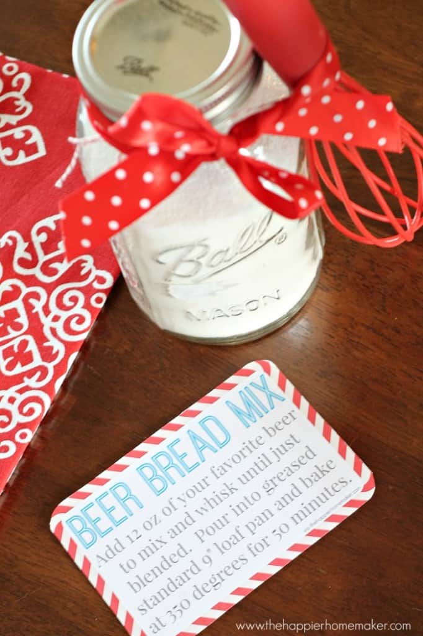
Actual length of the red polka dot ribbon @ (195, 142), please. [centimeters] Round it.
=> 14cm
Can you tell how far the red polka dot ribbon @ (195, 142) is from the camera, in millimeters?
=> 494mm
